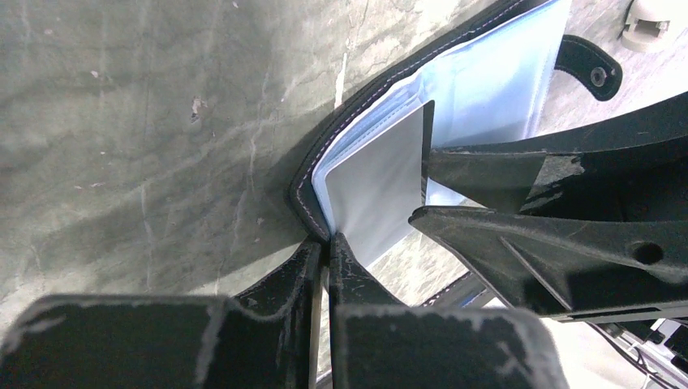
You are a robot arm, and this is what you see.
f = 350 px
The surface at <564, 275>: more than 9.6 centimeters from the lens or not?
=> Yes.
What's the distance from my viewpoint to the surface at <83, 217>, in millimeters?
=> About 90 millimeters.
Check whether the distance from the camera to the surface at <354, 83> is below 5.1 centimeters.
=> No.
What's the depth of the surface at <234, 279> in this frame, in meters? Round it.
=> About 0.14 meters.
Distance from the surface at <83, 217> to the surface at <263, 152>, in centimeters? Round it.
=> About 5 centimeters.
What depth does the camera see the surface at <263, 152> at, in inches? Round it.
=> About 4 inches.
